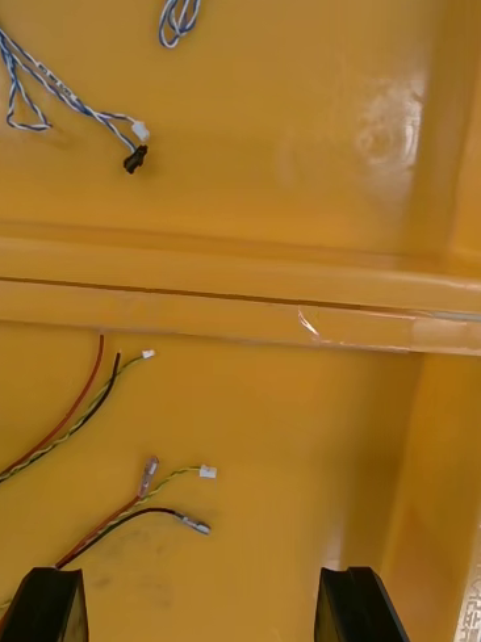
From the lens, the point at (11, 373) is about 0.258 m away.
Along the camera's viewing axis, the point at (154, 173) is 0.250 m out.
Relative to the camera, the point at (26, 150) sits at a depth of 0.239 m.
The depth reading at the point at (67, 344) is 0.259 m.
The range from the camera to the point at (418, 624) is 0.271 m.
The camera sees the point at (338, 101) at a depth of 0.255 m.
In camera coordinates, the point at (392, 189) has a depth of 0.268 m.
